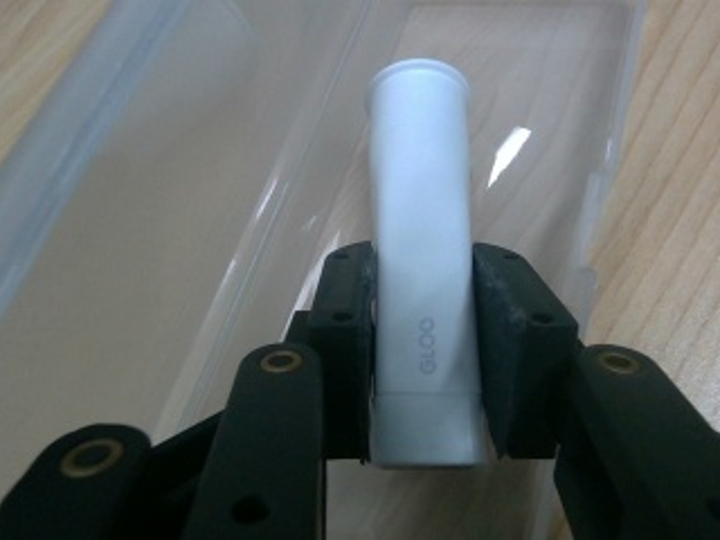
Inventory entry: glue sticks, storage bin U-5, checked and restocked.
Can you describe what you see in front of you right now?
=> My black gripper fingers are on either side of a pale white cylinder with grey lettering near its lower end. Behind it is clear plastic that looks like a container, resting on a light wood-grain surface.
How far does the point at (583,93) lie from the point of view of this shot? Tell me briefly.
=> Around 13.0 cm.
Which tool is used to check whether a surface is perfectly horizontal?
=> A spirit level.
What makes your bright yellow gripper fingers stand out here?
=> They aren't yellow; they're black.
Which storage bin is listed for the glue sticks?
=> U-5
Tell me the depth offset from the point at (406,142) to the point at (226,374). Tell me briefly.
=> Estimated 2.8 cm.
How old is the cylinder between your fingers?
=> I can't tell its age from a photo.
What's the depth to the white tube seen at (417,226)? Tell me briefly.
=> Approximately 9.3 cm.
